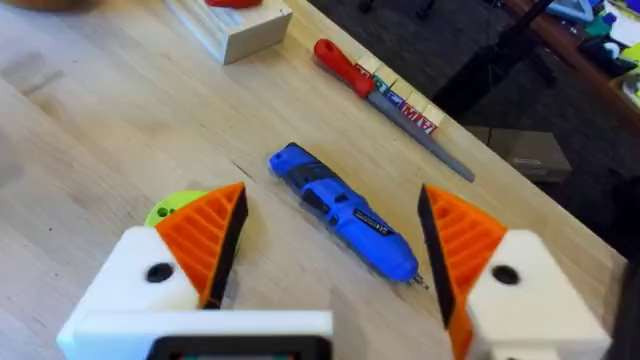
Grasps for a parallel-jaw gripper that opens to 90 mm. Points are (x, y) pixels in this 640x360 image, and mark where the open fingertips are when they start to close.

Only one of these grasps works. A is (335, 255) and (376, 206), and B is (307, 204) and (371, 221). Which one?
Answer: A

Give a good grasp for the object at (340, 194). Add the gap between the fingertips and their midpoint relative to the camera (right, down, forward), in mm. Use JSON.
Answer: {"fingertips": [[322, 241], [371, 203]], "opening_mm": 85, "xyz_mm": [28, 54, 422]}

